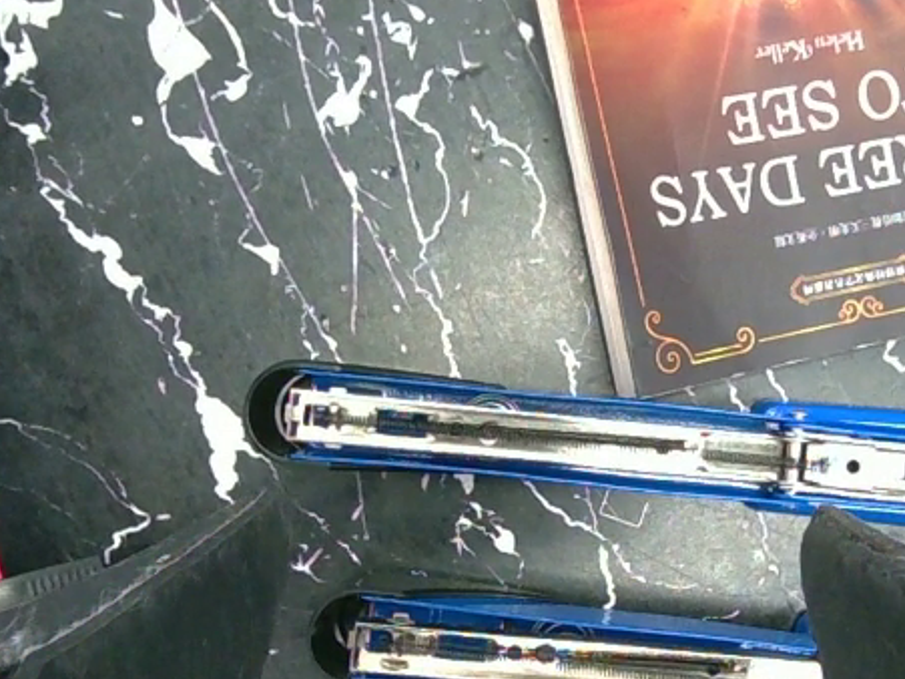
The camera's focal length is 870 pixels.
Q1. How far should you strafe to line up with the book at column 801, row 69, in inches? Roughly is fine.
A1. right 3

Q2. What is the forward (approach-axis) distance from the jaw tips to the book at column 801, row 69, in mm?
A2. 146

